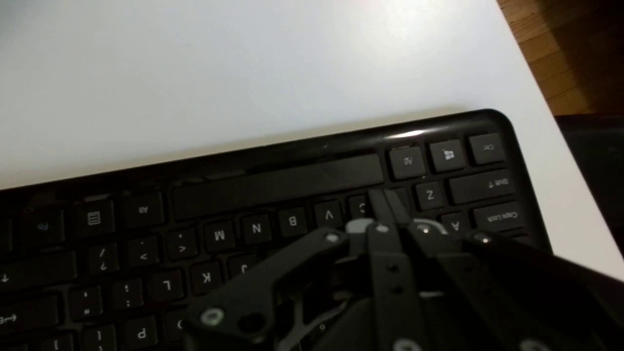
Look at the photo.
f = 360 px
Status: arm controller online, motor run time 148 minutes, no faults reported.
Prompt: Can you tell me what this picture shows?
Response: A black robot gripper is over a black computer keyboard that appears upside down on a white table, with a bit of brown wooden floor visible in the corner.

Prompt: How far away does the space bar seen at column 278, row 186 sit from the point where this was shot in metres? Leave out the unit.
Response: 0.189

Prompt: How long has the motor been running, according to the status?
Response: 148 minutes

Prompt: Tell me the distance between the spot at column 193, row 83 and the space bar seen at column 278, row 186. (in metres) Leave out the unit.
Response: 0.081

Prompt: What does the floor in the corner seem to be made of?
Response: It seems to be made of wood.

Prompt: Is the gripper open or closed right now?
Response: It looks closed

